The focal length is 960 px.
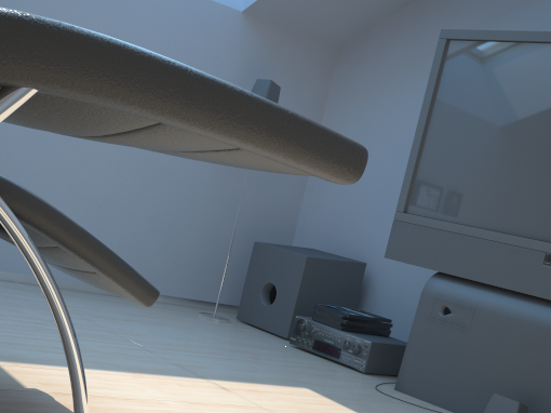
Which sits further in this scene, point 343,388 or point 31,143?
point 31,143

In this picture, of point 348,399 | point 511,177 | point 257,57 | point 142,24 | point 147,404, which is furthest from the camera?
point 257,57

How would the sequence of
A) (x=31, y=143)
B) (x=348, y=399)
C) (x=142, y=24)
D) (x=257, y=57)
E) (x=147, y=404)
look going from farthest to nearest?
(x=257, y=57) > (x=142, y=24) > (x=31, y=143) > (x=348, y=399) > (x=147, y=404)

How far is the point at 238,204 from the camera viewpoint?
16.4ft

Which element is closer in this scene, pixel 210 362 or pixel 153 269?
pixel 210 362

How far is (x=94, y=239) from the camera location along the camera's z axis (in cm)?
204

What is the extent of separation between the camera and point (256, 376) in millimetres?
3360

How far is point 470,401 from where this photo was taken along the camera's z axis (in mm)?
3584

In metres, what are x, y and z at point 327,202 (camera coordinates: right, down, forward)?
(0.27, -0.02, 5.14)

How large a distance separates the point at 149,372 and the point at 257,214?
7.23 ft

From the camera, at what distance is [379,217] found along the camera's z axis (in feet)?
15.9

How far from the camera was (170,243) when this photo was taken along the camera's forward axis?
4772 mm

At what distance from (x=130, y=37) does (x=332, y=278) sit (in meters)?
1.48

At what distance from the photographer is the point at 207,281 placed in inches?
195

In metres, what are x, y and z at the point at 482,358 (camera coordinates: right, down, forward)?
(0.76, 0.56, 3.59)

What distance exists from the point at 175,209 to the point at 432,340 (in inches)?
62.2

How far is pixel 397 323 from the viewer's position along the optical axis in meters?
4.63

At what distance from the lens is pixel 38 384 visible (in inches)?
96.7

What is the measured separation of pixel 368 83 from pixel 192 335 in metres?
1.81

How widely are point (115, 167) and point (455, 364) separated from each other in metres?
1.84

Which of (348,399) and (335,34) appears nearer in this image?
(348,399)

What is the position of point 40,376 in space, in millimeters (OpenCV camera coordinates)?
(-640, 463, 2546)

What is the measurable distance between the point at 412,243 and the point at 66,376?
1.76 m
